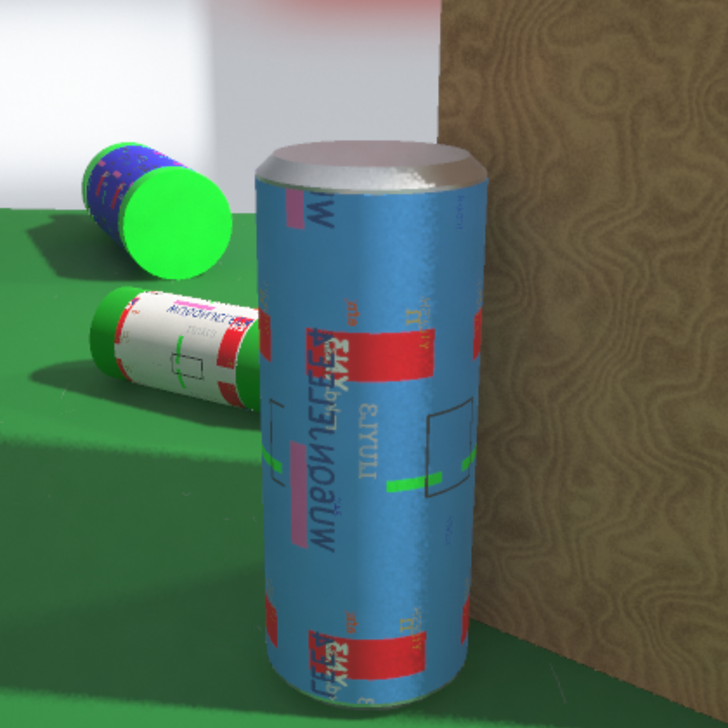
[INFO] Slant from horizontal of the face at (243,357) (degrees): 68
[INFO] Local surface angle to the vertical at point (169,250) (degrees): 0
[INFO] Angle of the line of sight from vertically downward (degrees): 71
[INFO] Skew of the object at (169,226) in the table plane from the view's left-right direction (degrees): 66
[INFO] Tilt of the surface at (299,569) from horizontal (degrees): 90
